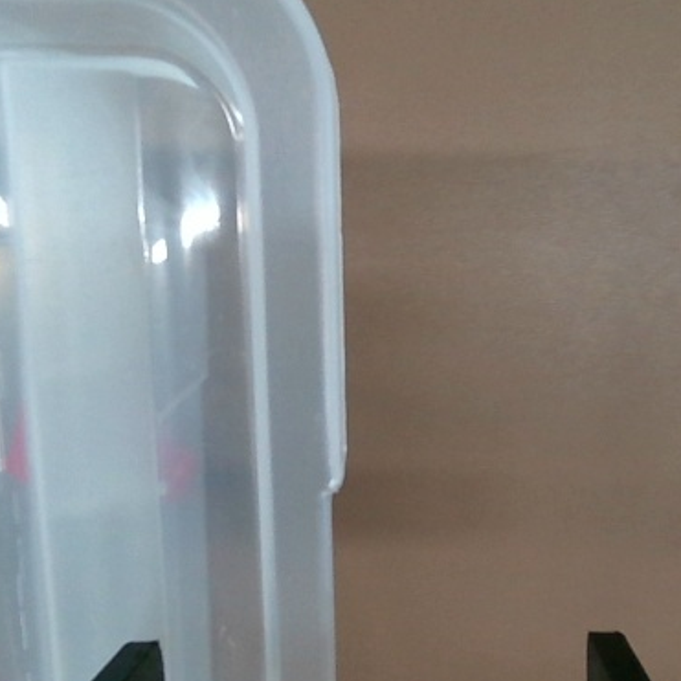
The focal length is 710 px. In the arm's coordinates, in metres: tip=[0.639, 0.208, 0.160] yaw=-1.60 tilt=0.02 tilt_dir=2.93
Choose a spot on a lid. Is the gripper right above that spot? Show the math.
Lid: at (294, 406)
Where the gripper would land: (398, 474)
Gap right in the image ≈ -0.044 m
Gap up in the image ≈ 0.032 m
Image right, in the arm's axes = (cos(yaw), sin(yaw)) = (cos(-1.60), sin(-1.60)) = (-0.029, -1.000)
Image up, in the arm's axes = (-sin(yaw), cos(yaw)) = (1.000, -0.029)
Move = gap right × image right + gap up × image up = -0.044 × (-0.029, -1.000) + 0.032 × (1.000, -0.029) = (0.033, 0.043) m
Goal = tip + move = (0.639, 0.208) + (0.033, 0.043) = (0.672, 0.251) m
Length of the move = √(0.033² + 0.043²) = 0.054 m
Lined up (within 0.02 m)? 0.054 ≥ 0.02, so no
